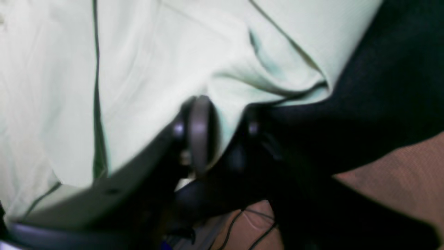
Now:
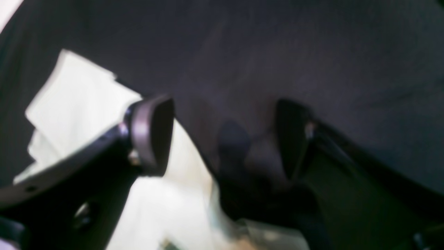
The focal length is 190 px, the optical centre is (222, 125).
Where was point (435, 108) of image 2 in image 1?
out of view
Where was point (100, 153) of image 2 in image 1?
on the gripper
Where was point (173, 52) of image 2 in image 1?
out of view
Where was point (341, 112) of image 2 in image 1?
out of view
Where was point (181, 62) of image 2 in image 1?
out of view
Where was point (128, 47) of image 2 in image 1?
out of view
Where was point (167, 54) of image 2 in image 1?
out of view
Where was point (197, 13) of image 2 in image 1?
out of view
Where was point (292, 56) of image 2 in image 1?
out of view
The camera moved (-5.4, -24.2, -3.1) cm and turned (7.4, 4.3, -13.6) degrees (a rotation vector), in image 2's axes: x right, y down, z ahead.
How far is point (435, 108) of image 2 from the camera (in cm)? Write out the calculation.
Same point in image 1: out of view, so can't triangulate
Depth ≈ 12.0 cm
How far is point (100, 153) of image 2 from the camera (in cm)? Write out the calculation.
Same point in image 1: it moves with the camera, so can't triangulate
Depth ≈ 6.4 cm
